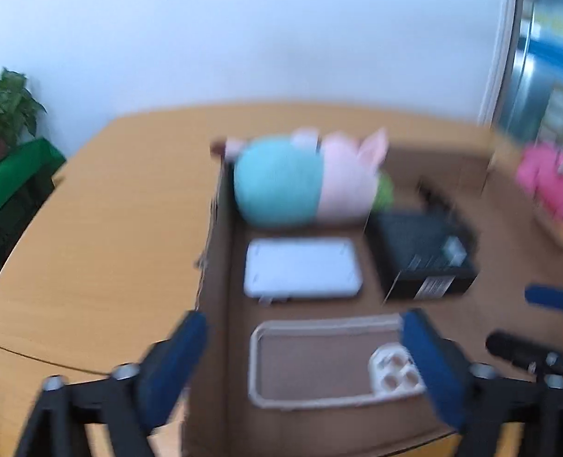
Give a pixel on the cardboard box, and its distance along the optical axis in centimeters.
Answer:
(210, 264), 20.7 centimeters

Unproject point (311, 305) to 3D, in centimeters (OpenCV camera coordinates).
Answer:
(2.7, 7.2, 26.0)

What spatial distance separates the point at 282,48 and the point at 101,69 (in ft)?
1.896

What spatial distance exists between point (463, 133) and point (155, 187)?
32.61 inches

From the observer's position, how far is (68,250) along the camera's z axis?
316 mm

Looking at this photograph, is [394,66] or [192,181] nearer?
[192,181]

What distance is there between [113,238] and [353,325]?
313 mm

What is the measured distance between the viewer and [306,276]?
25.8cm

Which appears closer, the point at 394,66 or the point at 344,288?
the point at 344,288

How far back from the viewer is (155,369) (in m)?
0.073

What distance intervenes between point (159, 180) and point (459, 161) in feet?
1.651

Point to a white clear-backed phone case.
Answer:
(330, 364)

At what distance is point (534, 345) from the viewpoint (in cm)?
9.9

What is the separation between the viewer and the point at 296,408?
186 mm

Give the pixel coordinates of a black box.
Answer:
(423, 255)

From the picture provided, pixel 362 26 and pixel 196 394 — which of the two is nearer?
pixel 196 394

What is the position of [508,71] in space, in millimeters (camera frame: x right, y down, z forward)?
(847, -613, 700)

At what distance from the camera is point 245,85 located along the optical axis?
778mm

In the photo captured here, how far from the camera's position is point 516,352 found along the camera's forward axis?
0.346 feet

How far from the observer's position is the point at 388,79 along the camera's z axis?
0.783 m

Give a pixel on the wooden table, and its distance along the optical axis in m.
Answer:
(94,246), 0.325 m
